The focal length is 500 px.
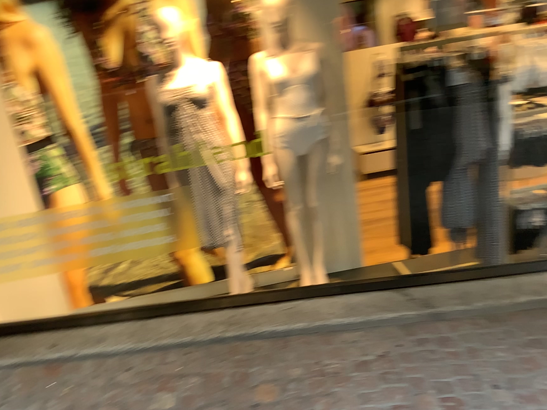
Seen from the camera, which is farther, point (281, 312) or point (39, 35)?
point (39, 35)

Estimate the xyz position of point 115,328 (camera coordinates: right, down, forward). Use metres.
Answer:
(-0.78, 0.61, 2.46)

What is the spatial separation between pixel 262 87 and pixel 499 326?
1.71 meters

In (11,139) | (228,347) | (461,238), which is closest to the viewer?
(228,347)

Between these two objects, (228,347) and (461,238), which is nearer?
(228,347)

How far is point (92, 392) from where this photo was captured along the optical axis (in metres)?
2.11

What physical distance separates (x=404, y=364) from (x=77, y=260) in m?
1.61

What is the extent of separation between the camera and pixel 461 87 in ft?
8.83

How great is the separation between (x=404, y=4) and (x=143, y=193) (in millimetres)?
1719

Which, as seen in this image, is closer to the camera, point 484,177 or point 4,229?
point 4,229

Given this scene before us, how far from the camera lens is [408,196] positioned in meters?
2.90

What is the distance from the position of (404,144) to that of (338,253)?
1.80 m

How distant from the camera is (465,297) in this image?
2590mm

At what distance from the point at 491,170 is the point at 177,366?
82.8 inches

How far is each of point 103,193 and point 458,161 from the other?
1925mm

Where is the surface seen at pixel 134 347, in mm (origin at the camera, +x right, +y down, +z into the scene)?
(-663, 681, 2380)

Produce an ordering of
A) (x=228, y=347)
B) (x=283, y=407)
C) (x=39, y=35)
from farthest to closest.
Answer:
(x=39, y=35) → (x=228, y=347) → (x=283, y=407)

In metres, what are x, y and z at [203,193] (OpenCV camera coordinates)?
(-0.41, -0.06, 2.92)

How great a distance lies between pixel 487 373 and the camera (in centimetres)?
213

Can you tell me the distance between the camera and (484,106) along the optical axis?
2809 millimetres

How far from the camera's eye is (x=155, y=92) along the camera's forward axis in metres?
2.67

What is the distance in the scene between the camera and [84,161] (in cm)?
270

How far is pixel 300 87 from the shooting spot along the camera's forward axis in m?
2.89
